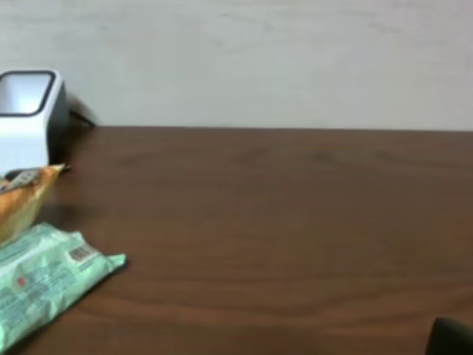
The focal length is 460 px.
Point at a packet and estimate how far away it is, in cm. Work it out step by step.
Location: (24, 280)
Edge pixels: (11, 241), (59, 313)
Span in the image = sqrt((59 - 11)**2 + (313 - 241)**2) = 87 px
Real span ~ 6.4 cm
Distance from the camera = focal length * real span / span in the image = 460 * 6.4 / 87 = 33.8 cm
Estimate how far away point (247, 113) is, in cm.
60.1
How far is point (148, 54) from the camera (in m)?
0.573
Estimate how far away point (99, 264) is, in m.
0.354
